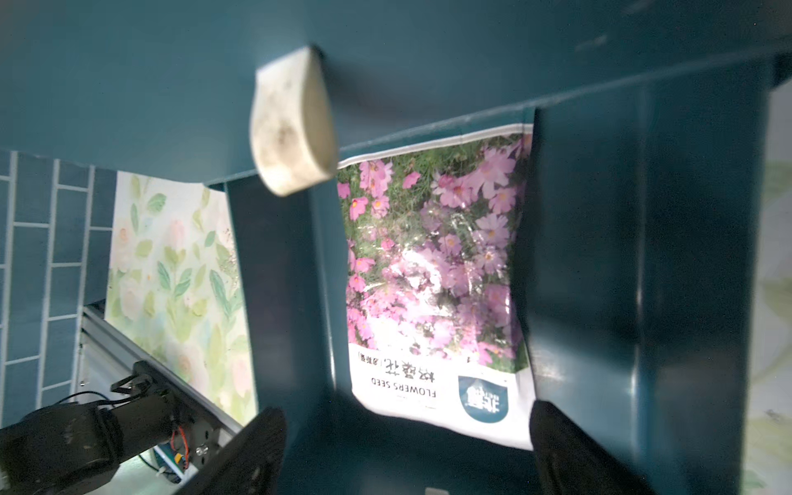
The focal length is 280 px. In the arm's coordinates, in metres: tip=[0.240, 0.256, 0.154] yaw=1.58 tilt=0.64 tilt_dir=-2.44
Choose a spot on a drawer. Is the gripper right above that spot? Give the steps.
Drawer: pixel (599, 256)
Going straight down, the gripper lands at: (447, 359)
Error right in the picture ~ 0.066 m
Error up in the picture ~ 0.051 m
Picture right, in the arm's axes = (cos(yaw), sin(yaw)) = (cos(1.58), sin(1.58)) = (-0.009, 1.000)
Picture up, in the arm's axes = (-sin(yaw), cos(yaw)) = (-1.000, -0.009)
Move = error right * picture right + error up * picture up = 0.066 * (-0.009, 1.000) + 0.051 * (-1.000, -0.009) = (-0.052, 0.066) m
Goal = tip + move = (0.240, 0.256) + (-0.052, 0.066) = (0.188, 0.322) m
Distance to move = sqrt((-0.052)**2 + 0.066**2) = 0.084 m
Lined up (within 0.02 m)? 0.084 >= 0.02, so no
